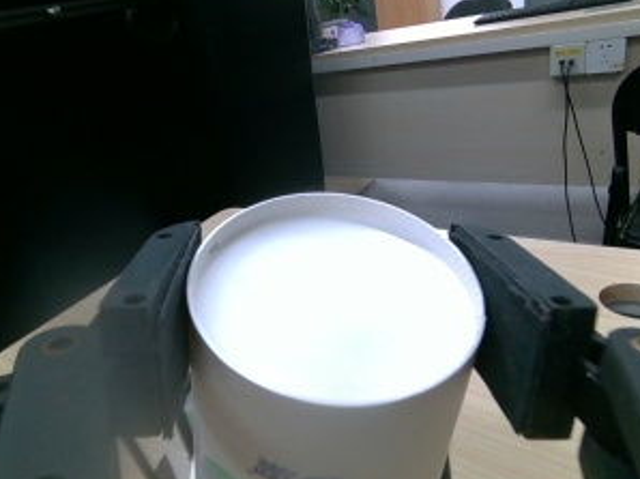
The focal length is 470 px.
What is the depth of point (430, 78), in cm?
151.5
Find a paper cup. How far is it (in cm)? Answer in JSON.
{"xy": [338, 318], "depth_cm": 8.1}
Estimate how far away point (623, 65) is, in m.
1.211
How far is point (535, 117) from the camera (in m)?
1.389
